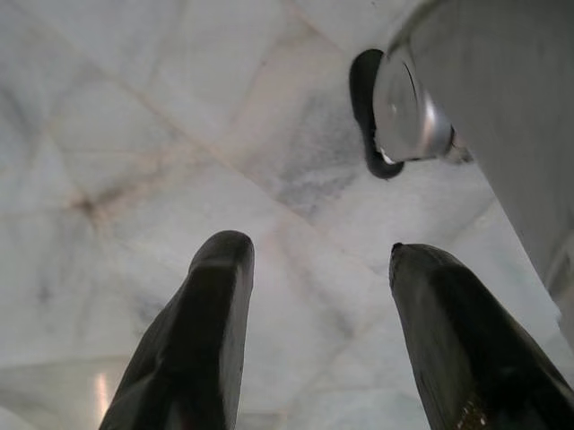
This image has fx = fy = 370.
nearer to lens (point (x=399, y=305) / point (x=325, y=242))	Point (x=399, y=305).
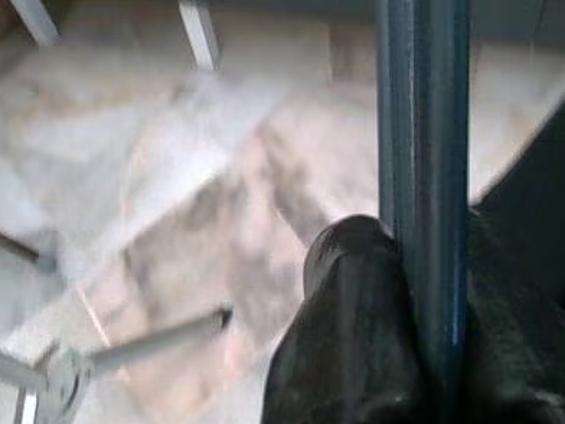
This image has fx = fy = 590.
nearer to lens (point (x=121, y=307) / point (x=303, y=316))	Point (x=303, y=316).
